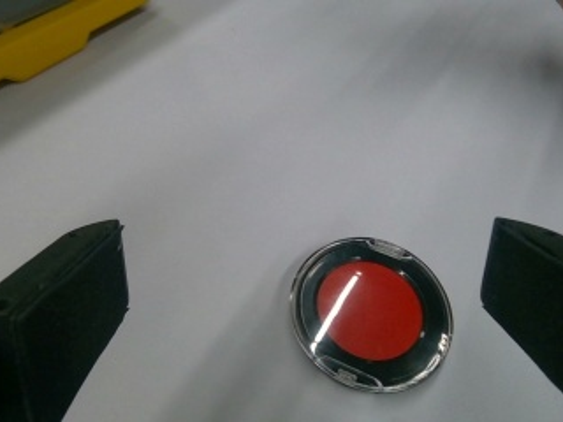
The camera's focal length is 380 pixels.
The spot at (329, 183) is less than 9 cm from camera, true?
nope
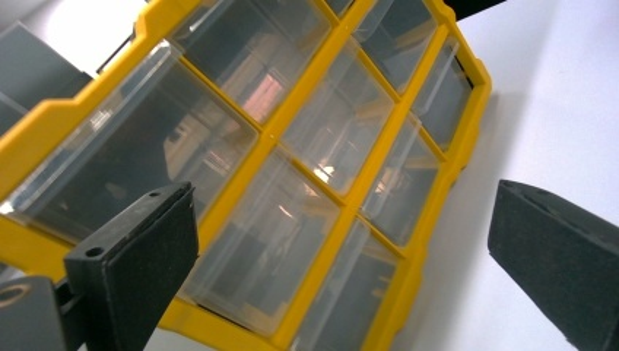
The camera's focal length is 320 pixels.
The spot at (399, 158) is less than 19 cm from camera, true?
nope
